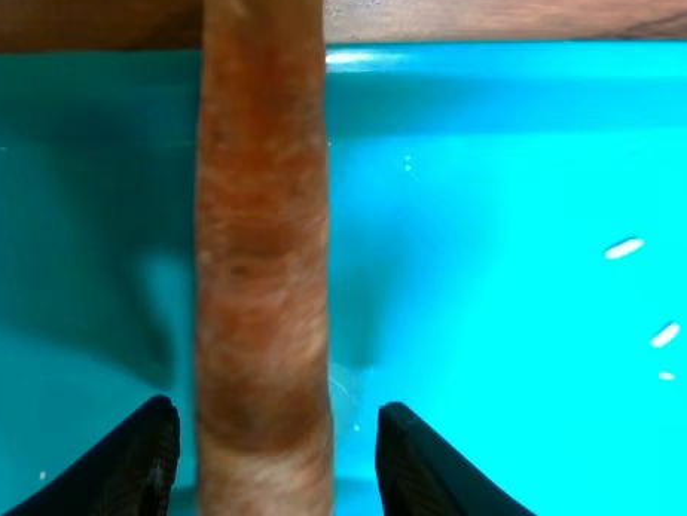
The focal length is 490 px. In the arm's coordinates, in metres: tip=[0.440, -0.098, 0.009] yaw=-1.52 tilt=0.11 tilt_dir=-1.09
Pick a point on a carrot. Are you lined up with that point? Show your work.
Carrot: at (263, 403)
Spot straight below the gripper: (274, 420)
Error right in the picture ≈ -0.002 m
Error up in the picture ≈ 0.014 m
Picture right, in the arm's axes = (cos(yaw), sin(yaw)) = (cos(-1.52), sin(-1.52)) = (0.051, -0.999)
Picture up, in the arm's axes = (-sin(yaw), cos(yaw)) = (0.999, 0.051)
Move = error right × picture right + error up × picture up = -0.002 × (0.051, -0.999) + 0.014 × (0.999, 0.051) = (0.014, 0.003) m
Goal = tip + move = (0.440, -0.098) + (0.014, 0.003) = (0.454, -0.095) m
Length of the move = √(0.014² + 0.003²) = 0.014 m
Lined up (within 0.02 m)? 0.014 < 0.02, so yes
